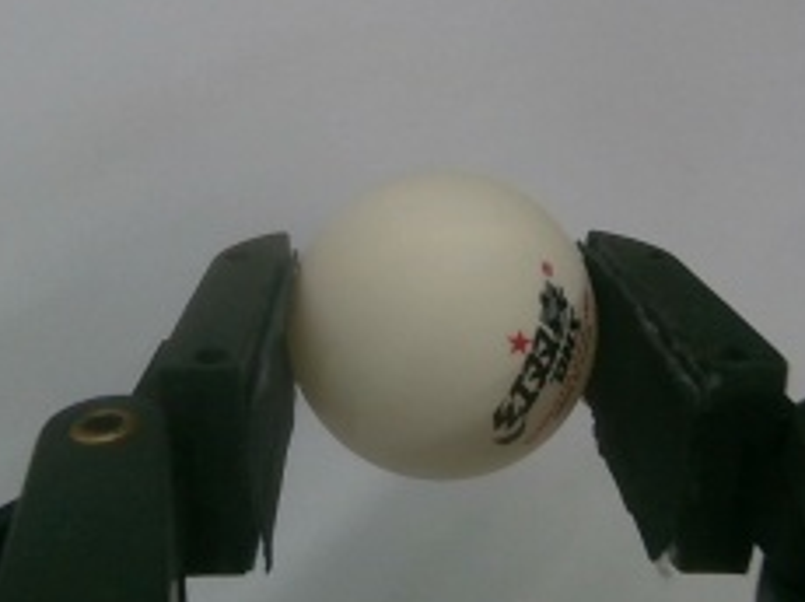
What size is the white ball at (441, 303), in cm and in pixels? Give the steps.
Actual size ≈ 3.2 cm
Opposite edges: (441, 176), (441, 477)
Apparent size = 477 - 176 = 301 px
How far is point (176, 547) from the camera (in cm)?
6.0
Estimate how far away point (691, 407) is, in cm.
6.8
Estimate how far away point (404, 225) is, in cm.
7.4
